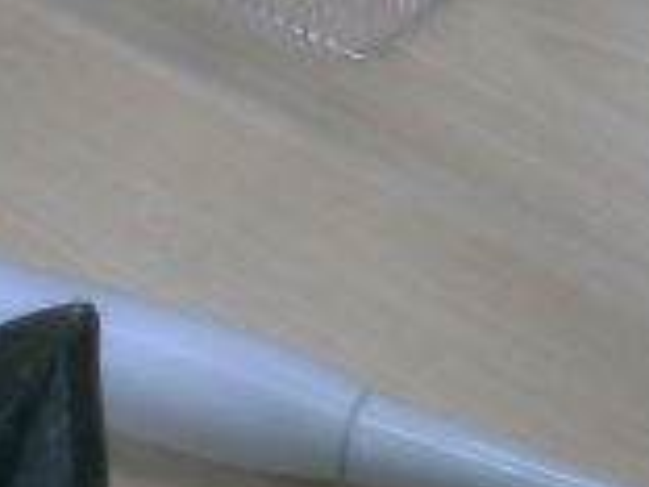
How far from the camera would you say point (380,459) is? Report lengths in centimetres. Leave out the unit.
14.8

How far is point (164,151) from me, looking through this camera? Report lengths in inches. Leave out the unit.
8.6

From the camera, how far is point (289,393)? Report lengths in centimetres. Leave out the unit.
15.1

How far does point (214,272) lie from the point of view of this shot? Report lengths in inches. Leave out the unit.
7.6

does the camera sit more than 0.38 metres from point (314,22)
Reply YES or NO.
NO

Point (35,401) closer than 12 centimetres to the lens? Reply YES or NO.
YES

